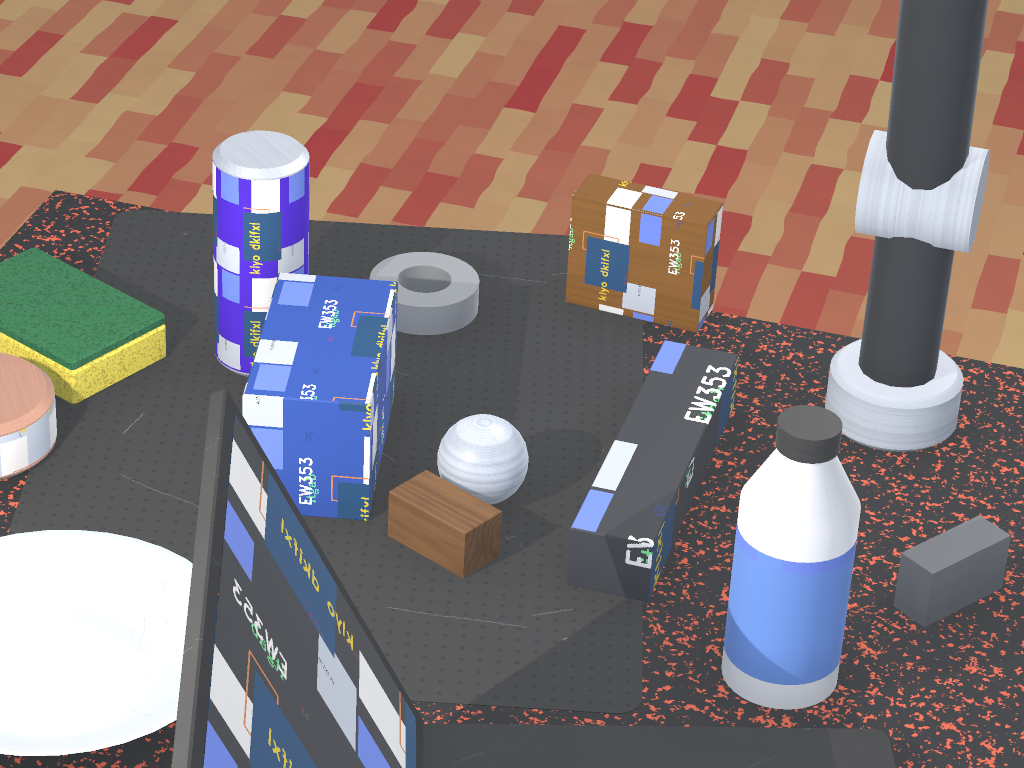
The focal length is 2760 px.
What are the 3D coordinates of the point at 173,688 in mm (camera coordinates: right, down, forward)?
(-161, 145, 1310)

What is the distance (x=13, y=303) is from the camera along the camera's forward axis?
1563mm

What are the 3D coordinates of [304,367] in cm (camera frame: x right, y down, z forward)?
(-10.8, -0.9, 143.7)

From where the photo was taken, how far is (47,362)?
1.527 meters

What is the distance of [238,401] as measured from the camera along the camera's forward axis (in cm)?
154.1

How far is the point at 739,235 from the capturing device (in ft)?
10.886

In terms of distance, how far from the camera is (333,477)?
4.708 feet

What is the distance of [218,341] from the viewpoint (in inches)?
61.45

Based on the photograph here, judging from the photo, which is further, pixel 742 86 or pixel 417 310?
pixel 742 86

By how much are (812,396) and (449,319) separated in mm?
216

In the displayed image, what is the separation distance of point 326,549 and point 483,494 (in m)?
0.087

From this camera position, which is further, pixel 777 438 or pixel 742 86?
pixel 742 86

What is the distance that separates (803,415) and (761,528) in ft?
0.184

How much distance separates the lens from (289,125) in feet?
11.506

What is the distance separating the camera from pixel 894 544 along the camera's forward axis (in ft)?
4.770

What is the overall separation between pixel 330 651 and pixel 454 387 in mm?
390

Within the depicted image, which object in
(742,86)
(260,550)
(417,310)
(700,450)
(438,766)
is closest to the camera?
(260,550)
